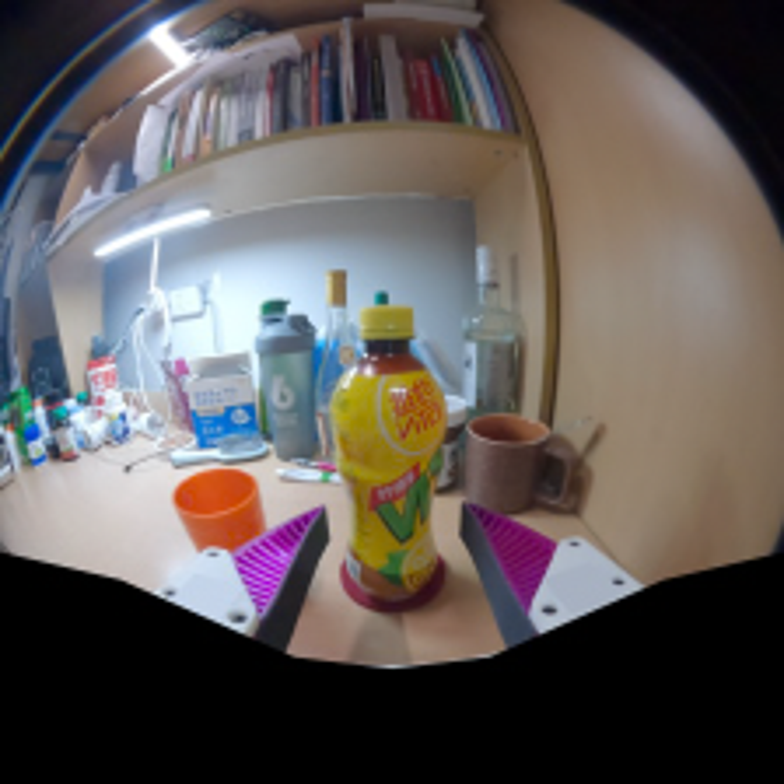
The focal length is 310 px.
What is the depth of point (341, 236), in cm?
63.8
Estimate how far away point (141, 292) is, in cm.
61.7
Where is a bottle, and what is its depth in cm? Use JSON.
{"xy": [386, 411], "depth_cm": 13.8}
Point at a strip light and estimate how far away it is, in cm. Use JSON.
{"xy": [194, 215], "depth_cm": 36.2}
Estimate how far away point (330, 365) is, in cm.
42.9
